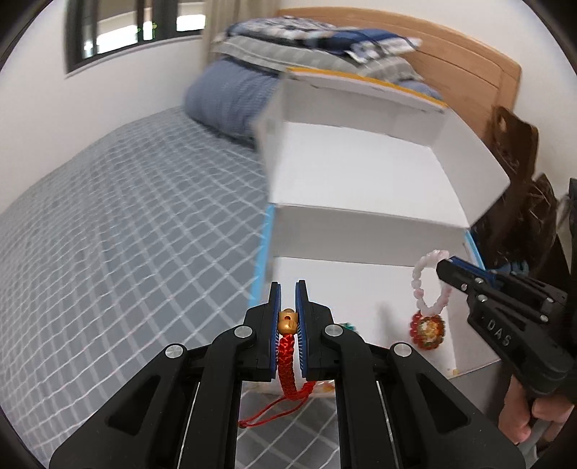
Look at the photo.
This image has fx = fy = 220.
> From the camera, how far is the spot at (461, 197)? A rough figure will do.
31 cm.
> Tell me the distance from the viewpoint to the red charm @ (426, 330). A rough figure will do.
29 cm.
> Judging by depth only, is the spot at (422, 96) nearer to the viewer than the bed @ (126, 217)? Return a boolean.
True
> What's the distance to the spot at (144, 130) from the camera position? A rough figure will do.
72 cm.
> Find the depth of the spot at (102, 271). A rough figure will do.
33 cm.
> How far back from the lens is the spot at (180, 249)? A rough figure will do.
39 cm.
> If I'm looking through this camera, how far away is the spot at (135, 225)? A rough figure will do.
44 cm.
